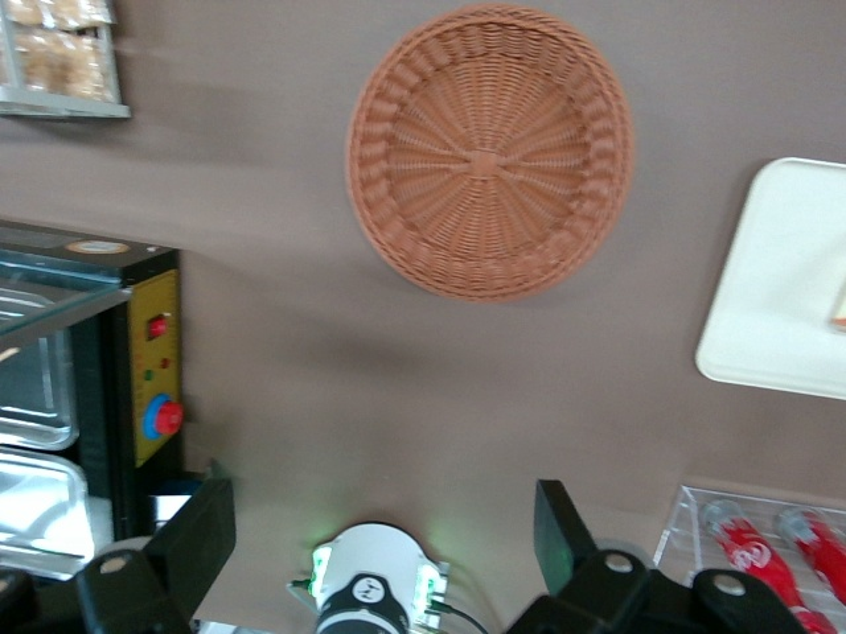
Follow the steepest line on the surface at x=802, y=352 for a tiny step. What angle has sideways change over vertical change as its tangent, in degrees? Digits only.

90

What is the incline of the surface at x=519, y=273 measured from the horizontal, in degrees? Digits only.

54

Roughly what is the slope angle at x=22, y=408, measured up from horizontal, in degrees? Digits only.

6

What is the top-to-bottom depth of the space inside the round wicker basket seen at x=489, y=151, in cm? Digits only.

4.4

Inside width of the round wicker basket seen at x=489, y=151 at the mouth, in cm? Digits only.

27.6

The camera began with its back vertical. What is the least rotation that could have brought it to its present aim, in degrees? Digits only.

71

